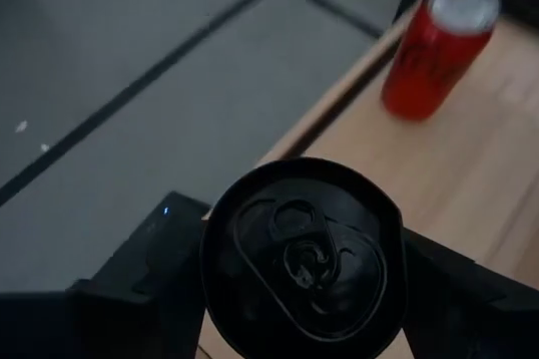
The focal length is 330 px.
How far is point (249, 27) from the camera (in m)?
1.597
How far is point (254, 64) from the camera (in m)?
1.501
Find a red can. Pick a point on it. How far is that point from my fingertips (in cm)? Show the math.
Where the fingertips would meet: at (305, 240), depth: about 11.0 cm
Red can: at (448, 34), depth: about 25.6 cm
Forward = object depth - fingertip depth = 25.6 - 11.0 = 14.6 cm
Right of the fingertips: about 12.7 cm
Down from the fingertips: about -13.8 cm
Total distance = sqrt(forward^2 + right^2 + down^2) = sqrt(14.6^2 + 12.7^2 + (-13.8)^2) = 23.8 cm
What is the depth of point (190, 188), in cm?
126.6
